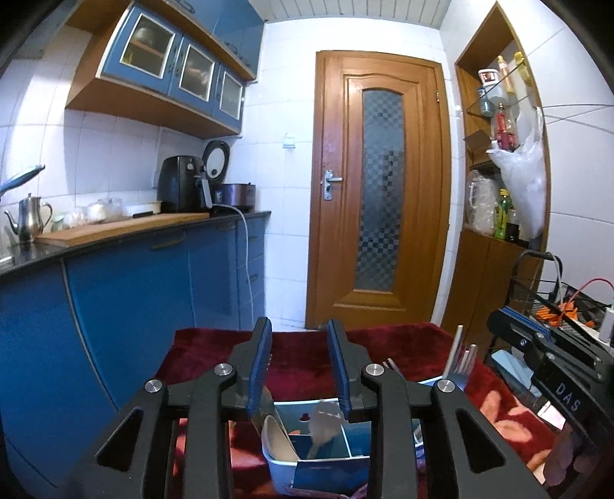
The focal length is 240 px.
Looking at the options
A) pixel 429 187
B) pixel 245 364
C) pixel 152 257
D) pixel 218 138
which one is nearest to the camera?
pixel 245 364

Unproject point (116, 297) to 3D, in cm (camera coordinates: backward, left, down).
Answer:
(-46.8, 47.7, 9.0)

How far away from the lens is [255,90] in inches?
50.62

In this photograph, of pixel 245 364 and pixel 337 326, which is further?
pixel 337 326

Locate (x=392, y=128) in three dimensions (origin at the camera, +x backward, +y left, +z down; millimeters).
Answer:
(-1182, -541, -803)

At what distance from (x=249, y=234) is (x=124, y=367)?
3.113ft

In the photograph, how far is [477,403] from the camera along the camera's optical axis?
0.243m

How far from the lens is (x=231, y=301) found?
3.739ft

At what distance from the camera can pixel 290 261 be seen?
153.1cm

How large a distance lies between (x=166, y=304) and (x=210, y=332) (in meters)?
0.345

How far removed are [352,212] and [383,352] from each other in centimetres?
106.3

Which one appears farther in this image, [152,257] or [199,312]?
[199,312]

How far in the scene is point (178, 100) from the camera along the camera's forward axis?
755 millimetres

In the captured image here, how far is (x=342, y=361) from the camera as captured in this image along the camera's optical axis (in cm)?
8.6

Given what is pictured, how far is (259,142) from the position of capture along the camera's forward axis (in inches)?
54.27

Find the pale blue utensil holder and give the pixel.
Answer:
[307, 466]

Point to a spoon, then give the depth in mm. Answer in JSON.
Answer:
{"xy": [277, 437], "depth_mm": 130}

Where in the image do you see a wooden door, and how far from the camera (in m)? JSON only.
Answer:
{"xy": [380, 192], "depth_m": 1.296}

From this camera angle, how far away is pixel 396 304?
1427 millimetres

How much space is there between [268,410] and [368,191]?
1.344 m
